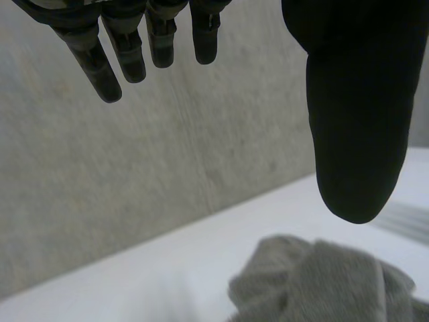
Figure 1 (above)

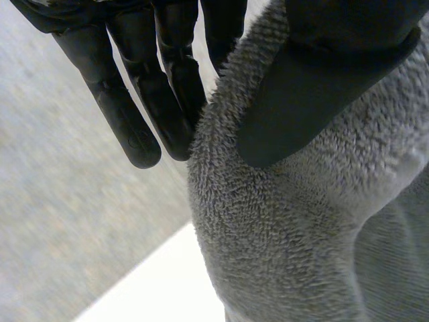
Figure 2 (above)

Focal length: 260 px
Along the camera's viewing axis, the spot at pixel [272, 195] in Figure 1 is 30 in out.
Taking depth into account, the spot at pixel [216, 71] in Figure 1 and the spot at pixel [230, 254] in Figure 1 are 18 in apart.
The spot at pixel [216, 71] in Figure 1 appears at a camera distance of 27 in.
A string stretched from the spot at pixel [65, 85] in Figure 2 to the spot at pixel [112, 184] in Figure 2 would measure 9 in.
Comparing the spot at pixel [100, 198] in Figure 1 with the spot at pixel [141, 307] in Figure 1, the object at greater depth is the spot at pixel [100, 198] in Figure 1.
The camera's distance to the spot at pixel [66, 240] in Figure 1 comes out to 24 in.
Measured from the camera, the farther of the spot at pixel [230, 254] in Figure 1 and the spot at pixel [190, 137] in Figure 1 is the spot at pixel [190, 137] in Figure 1.
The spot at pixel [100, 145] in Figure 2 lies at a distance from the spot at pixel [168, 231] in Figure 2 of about 10 in.
